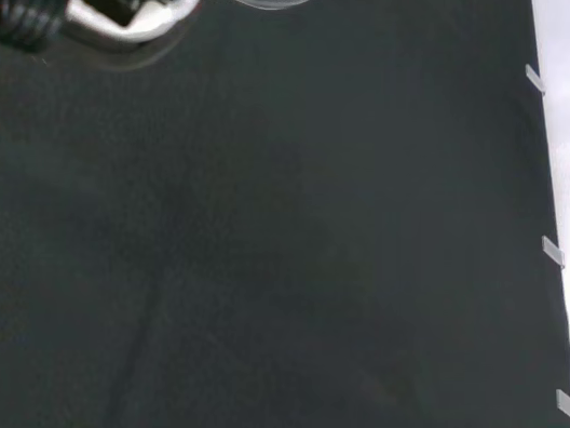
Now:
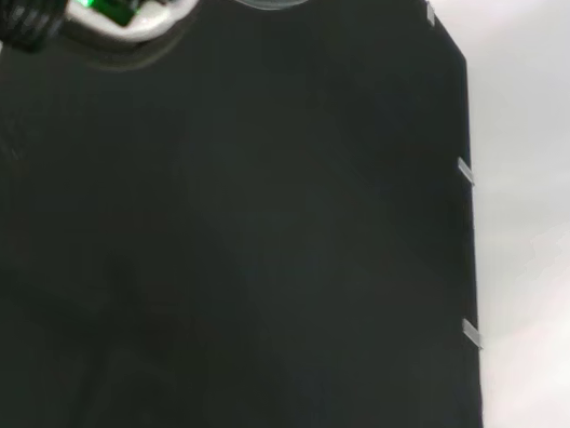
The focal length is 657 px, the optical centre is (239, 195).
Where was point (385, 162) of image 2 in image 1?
[448, 72]
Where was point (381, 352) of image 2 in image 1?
[457, 273]
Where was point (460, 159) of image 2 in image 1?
[528, 66]
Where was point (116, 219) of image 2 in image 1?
[160, 137]
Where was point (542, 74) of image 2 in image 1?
out of view
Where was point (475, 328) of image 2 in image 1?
[556, 245]
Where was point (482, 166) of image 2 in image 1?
[552, 74]
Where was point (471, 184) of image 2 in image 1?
[541, 93]
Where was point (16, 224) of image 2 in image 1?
[52, 143]
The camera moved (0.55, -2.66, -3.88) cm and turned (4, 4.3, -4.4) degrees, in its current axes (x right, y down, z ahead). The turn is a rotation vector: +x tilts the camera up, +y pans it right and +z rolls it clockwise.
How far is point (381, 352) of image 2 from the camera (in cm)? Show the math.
In image 1: (457, 273)
Lens distortion: small
Without the rotation = (457, 273) rotated by (-4, -4.3, 4.4) degrees = (397, 332)
Disparity in y = 332 − 352 = -20 px
Pixels from centre = 332 − 195 = 137 px
Depth = (focal length × move down − pixels from centre × move ahead) / disparity = (657 × (-2.66) − 137 × (-3.88)) / (-20) = (-1747.62 − (-531.56)) / (-20) = -1216.06 / (-20) = 60.8 cm
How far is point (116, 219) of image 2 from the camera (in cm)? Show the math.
In image 1: (160, 137)
Lens distortion: small
Without the rotation = (160, 137) rotated by (-4, -4.3, 4.4) degrees = (113, 175)
Disparity in y = 175 − 219 = -44 px
Pixels from centre = 175 − 195 = -20 px
Depth = (focal length × move down − pixels from centre × move ahead) / disparity = (657 × (-2.66) − (-20) × (-3.88)) / (-44) = (-1747.62 − 77.6) / (-44) = -1825.22 / (-44) = 41.5 cm
